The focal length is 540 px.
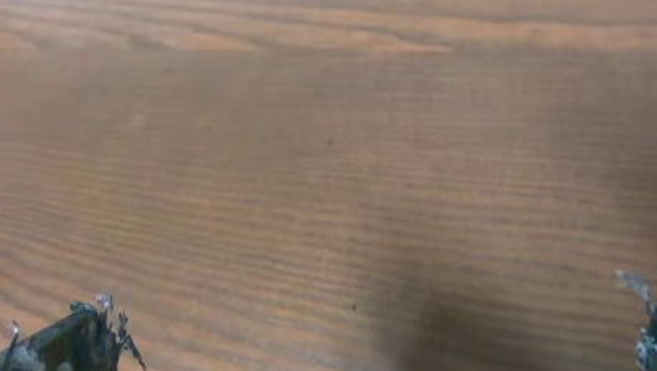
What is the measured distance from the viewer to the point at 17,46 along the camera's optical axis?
37.6 cm

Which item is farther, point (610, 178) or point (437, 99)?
point (437, 99)

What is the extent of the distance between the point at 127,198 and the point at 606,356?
0.212 m

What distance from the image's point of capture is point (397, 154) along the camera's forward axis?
227 mm

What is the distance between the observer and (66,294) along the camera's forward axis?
0.790 ft

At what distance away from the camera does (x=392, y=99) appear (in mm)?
244

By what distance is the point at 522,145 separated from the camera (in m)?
0.209

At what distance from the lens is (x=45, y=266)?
0.834ft

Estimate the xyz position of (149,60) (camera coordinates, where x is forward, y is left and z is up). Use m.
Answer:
(0.320, 0.106, 0.074)

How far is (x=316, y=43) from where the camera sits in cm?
28.2

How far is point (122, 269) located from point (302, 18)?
16.1 cm

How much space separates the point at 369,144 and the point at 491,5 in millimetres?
98

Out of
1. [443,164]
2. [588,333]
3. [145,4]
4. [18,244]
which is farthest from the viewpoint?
[145,4]

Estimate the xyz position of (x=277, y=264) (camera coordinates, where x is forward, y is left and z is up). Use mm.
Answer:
(215, 20, -31)

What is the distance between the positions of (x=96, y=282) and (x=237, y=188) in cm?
7.2

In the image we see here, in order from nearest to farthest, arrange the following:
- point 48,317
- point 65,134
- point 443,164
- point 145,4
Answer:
point 443,164, point 48,317, point 65,134, point 145,4

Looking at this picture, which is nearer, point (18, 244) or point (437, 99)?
point (437, 99)

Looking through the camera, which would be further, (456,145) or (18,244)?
(18,244)

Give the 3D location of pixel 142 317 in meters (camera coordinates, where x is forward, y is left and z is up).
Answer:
(0.222, 0.074, -0.053)

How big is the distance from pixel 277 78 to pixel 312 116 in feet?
0.119

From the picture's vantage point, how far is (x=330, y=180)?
23.0 centimetres

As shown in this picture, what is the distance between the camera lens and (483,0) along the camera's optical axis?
26.2cm
